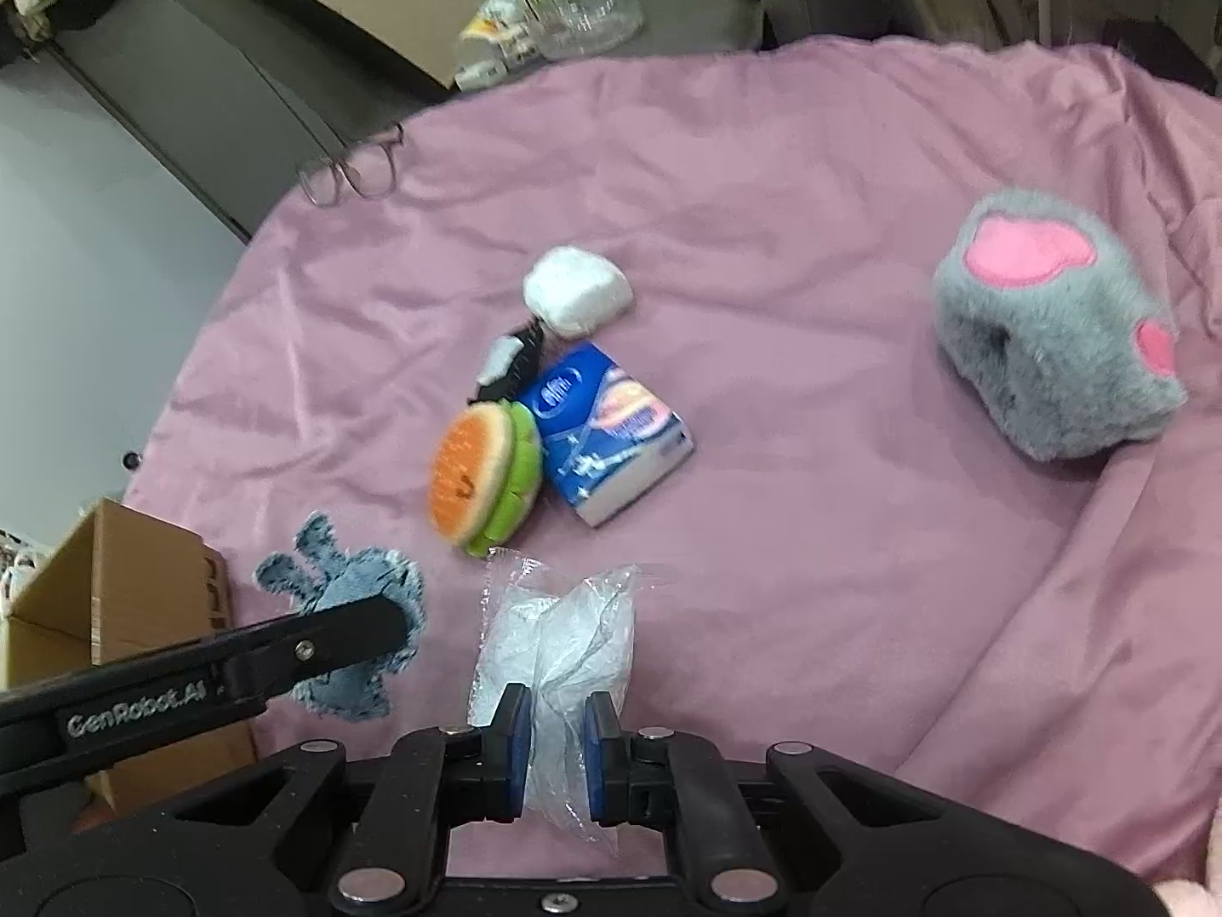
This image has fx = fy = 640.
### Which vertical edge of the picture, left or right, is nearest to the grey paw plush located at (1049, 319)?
Right.

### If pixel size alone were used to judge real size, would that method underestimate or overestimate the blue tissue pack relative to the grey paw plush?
Underestimate.

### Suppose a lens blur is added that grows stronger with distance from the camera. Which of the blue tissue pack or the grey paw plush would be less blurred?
The grey paw plush.

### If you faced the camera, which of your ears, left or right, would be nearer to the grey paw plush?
Left.

